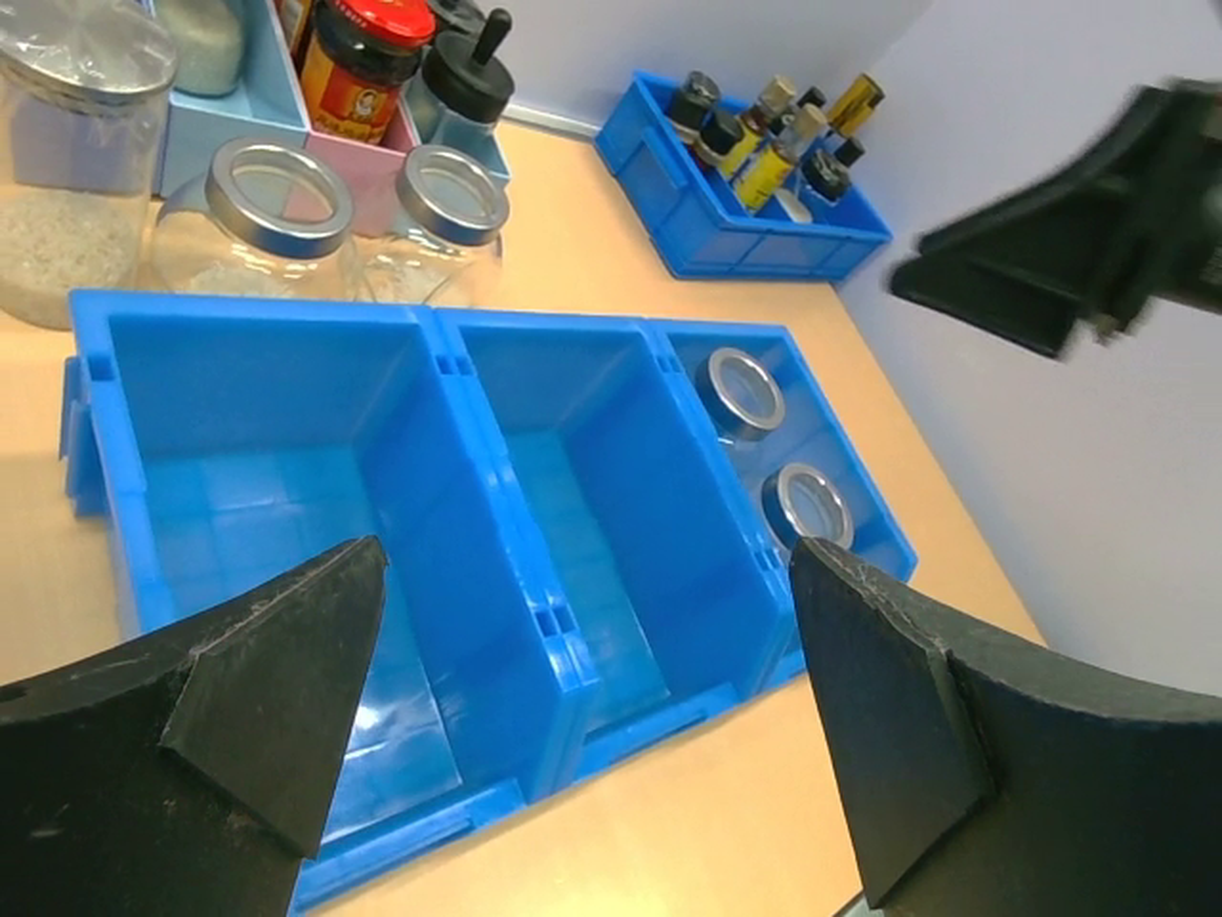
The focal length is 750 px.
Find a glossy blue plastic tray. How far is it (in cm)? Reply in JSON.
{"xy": [701, 230], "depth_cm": 70.2}
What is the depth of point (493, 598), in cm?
34.0
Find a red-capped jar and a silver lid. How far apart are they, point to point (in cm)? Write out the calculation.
Red-capped jar: pixel (367, 46), depth ≈ 43.8 cm
Silver lid: pixel (451, 195), depth ≈ 44.2 cm
Difference in the image plane ≈ 10.1 cm
Depth difference = 44.2 - 43.8 = 0.4 cm
Distance = sqrt(difference in the image plane^2 + depth difference^2) = sqrt(10.1^2 + 0.4^2) = 10.1 cm
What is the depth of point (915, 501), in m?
0.782
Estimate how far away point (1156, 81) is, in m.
0.703
